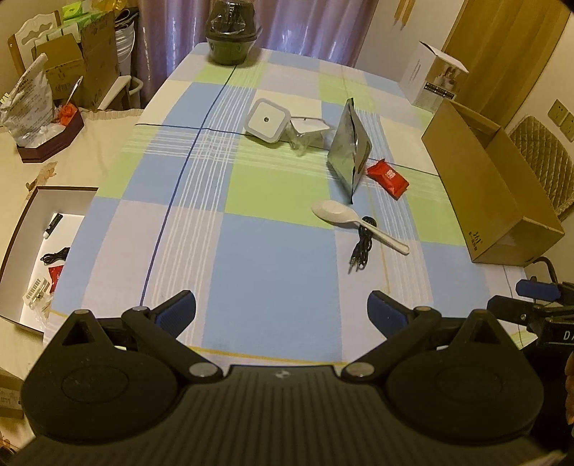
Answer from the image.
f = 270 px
I want the one farther from the camera, the spot at pixel (251, 119) or the spot at pixel (312, 112). spot at pixel (312, 112)
Tell me the distance between the spot at pixel (312, 112) and the spot at pixel (382, 361). Give it in meters. 0.533
Can you measure the spot at pixel (258, 230) to the spot at pixel (99, 199), in meters? 0.231
What's nearer the camera in this picture, the spot at pixel (99, 199) or the spot at pixel (501, 151)? spot at pixel (99, 199)
At what distance from the camera does the spot at pixel (258, 230) appear, in meters? 0.335
Distance of the spot at pixel (341, 18) from the lens, in meters? 1.175
Quick one: depth of the spot at pixel (382, 361), in meters? 0.063
Please estimate how far the spot at pixel (251, 119) lies from the spot at pixel (501, 151). Give it in meters. 0.611
